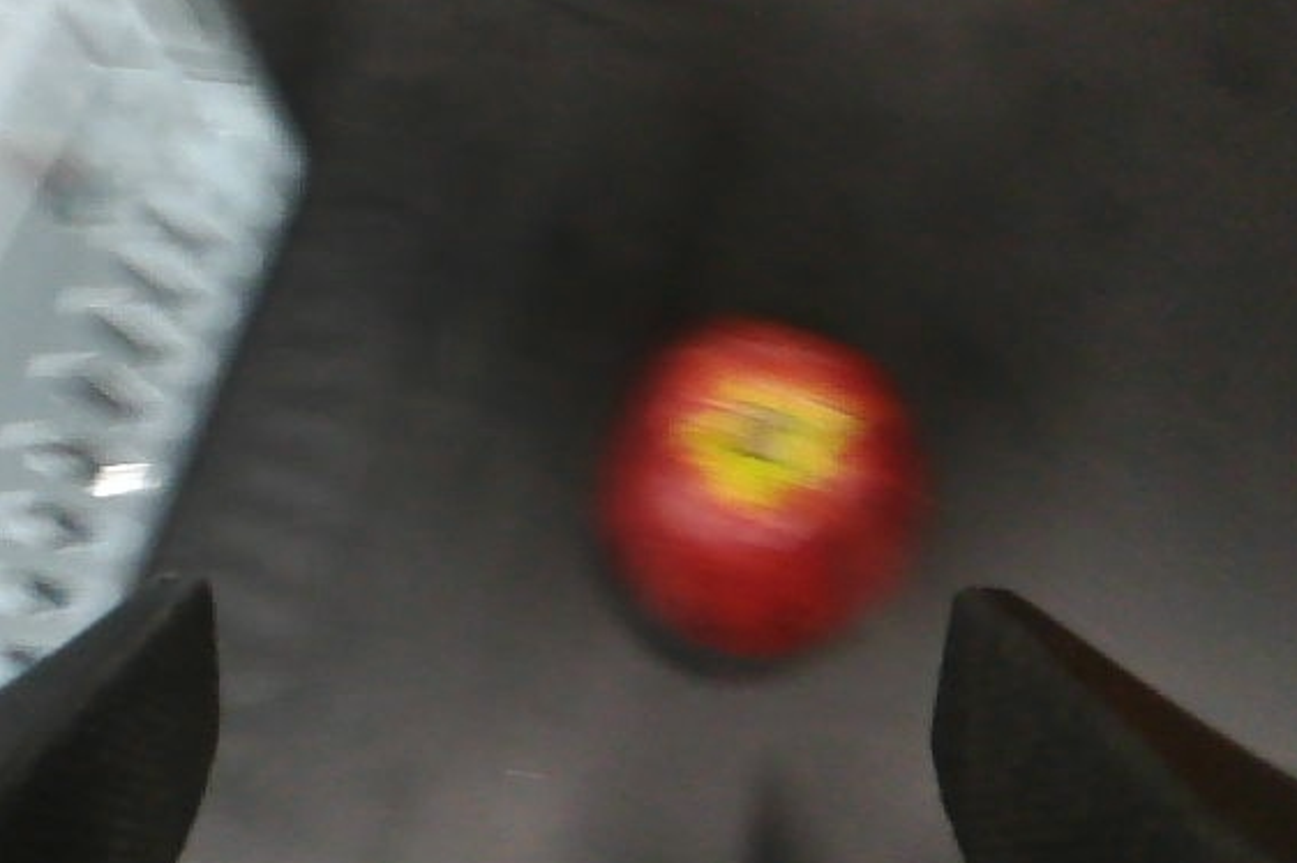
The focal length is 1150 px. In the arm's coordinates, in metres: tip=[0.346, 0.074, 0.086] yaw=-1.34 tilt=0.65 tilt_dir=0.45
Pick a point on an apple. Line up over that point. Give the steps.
Apple: pixel (765, 488)
Spot straight below the gripper: (694, 681)
Gap right in the image ≈ 0.018 m
Gap up in the image ≈ 0.037 m
Image right, in the arm's axes = (cos(yaw), sin(yaw)) = (cos(-1.34), sin(-1.34)) = (0.229, -0.973)
Image up, in the arm's axes = (-sin(yaw), cos(yaw)) = (0.973, 0.229)
Move = gap right × image right + gap up × image up = 0.018 × (0.229, -0.973) + 0.037 × (0.973, 0.229) = (0.040, -0.009) m
Goal = tip + move = (0.346, 0.074) + (0.040, -0.009) = (0.386, 0.065) m
Length of the move = √(0.040² + (-0.009)²) = 0.041 m
Already lined up (within 0.02 m)? 0.041 ≥ 0.02, so no
